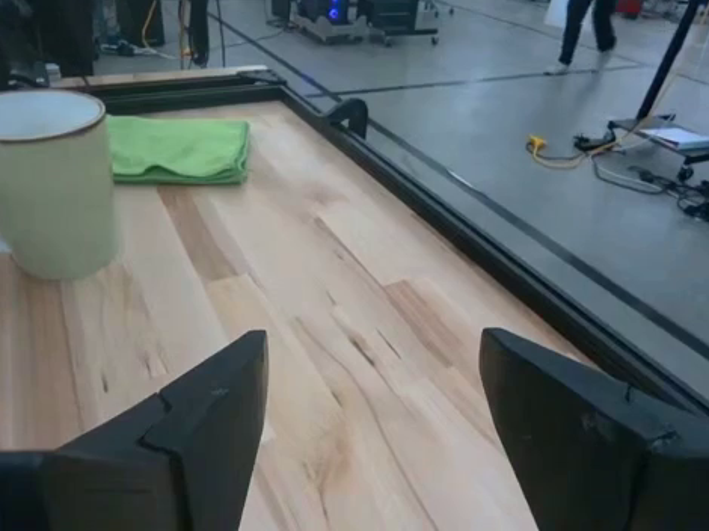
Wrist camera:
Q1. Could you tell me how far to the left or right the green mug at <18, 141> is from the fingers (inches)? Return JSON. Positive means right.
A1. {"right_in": -7.9}

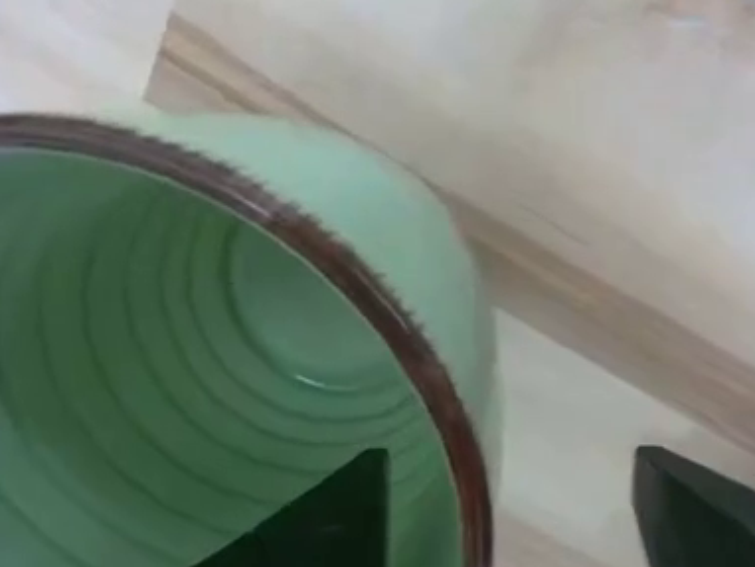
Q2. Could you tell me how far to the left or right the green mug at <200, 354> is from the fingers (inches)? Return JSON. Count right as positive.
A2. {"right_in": -2.8}

